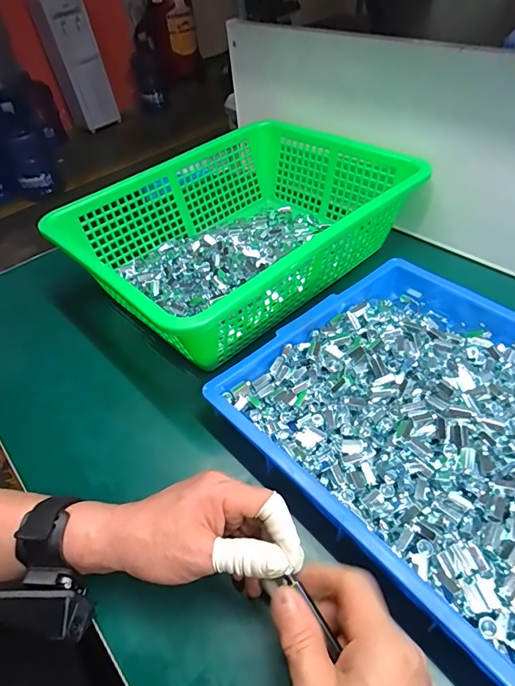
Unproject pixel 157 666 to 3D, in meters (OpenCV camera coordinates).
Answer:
(-0.069, 0.224, 0.286)

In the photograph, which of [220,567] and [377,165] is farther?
[377,165]

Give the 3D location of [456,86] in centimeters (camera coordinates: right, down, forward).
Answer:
(21.3, -27.5, 47.4)

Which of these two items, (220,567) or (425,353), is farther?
(425,353)

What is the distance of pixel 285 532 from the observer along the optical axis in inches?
11.45

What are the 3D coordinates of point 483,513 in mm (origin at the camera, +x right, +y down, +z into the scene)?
(169, 128, 320)

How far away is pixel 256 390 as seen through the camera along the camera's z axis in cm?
41.9

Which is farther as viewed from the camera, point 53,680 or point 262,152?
point 262,152

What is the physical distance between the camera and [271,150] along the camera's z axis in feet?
2.275

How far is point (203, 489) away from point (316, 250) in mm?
256

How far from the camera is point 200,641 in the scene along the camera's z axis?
29.5 centimetres

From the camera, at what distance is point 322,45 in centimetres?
54.9

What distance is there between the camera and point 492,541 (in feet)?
1.005

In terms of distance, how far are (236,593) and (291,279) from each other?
302 mm

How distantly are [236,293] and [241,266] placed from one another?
11.9 centimetres

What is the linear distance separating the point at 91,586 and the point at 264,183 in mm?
611

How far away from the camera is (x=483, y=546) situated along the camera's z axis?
304 mm

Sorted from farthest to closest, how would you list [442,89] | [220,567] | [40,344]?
[40,344], [442,89], [220,567]

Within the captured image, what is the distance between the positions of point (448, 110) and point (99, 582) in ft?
1.910

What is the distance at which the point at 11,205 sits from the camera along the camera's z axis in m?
2.434

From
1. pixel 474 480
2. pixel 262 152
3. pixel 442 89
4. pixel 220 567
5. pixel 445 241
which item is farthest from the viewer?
pixel 262 152

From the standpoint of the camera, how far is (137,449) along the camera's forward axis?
1.378ft

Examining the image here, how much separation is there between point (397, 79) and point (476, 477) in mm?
449
